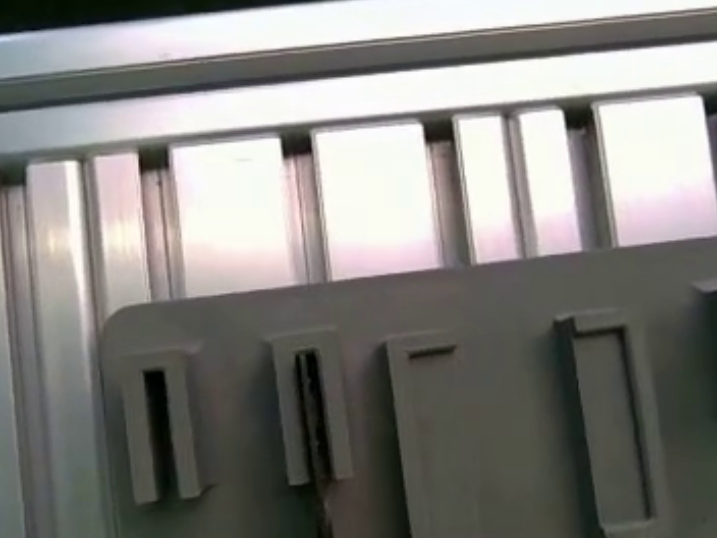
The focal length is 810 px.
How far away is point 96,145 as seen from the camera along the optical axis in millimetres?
218

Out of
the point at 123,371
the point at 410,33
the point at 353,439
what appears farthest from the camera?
the point at 410,33

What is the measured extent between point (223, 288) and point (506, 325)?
0.076 meters

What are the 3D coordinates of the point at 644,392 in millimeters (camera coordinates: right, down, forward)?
(71, 31, 208)

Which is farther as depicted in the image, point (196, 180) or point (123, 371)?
point (196, 180)

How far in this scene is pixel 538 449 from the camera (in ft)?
0.701

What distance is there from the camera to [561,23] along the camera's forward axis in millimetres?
239

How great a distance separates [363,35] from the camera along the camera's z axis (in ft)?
0.757

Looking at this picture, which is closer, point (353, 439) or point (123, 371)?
point (123, 371)

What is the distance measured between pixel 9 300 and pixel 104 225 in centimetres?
3.3

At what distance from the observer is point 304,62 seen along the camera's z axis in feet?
0.753

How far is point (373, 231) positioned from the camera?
0.224m

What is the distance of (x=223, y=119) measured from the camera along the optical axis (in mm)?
223

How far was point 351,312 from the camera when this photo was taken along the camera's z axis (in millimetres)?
214

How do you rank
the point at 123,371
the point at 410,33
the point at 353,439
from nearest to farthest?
the point at 123,371, the point at 353,439, the point at 410,33

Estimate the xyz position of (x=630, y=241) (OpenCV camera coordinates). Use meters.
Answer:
(0.074, -0.007, 0.233)

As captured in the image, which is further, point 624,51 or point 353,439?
point 624,51

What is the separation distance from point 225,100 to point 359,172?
42 mm

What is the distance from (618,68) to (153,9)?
920 mm

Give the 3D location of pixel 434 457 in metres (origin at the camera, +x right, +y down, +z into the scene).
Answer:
(0.019, 0.047, 0.201)

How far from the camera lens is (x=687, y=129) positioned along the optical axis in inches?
9.44

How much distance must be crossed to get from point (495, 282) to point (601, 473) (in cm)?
5.5
